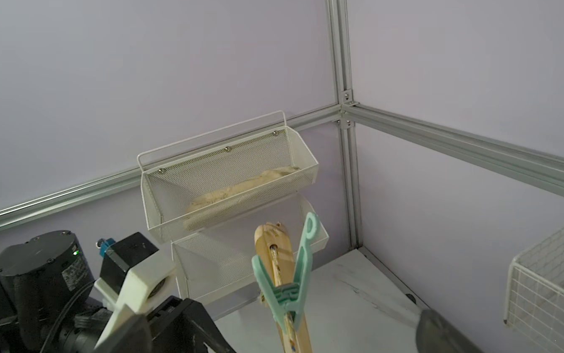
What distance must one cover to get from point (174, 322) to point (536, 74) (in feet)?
1.533

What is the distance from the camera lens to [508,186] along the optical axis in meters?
0.403

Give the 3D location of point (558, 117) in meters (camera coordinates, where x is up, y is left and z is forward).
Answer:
(0.063, -0.317, 0.325)

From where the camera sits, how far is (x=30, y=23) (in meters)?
0.444

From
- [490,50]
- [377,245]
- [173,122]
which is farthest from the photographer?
[377,245]

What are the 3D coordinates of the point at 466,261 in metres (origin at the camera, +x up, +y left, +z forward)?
(-0.141, -0.333, 0.518)

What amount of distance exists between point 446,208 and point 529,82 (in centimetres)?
24.2

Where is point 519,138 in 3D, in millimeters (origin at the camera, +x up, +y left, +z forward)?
(47, -310, 371)

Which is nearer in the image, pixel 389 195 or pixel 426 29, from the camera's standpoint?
pixel 426 29

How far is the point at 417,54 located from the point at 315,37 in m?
0.240

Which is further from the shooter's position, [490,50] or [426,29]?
[426,29]

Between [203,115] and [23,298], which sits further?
[203,115]

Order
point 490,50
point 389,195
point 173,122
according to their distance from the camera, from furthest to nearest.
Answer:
point 389,195 → point 173,122 → point 490,50

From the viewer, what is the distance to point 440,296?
61.6 centimetres

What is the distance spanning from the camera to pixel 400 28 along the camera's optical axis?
1.612ft

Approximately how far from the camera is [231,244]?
684 millimetres

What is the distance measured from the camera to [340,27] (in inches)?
24.58

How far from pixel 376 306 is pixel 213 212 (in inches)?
17.42

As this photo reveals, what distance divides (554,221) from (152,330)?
475 millimetres

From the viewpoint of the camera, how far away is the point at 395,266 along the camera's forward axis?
74.6 centimetres

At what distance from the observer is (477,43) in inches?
14.98

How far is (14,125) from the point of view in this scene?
48.1 centimetres

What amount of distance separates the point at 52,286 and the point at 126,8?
441 mm
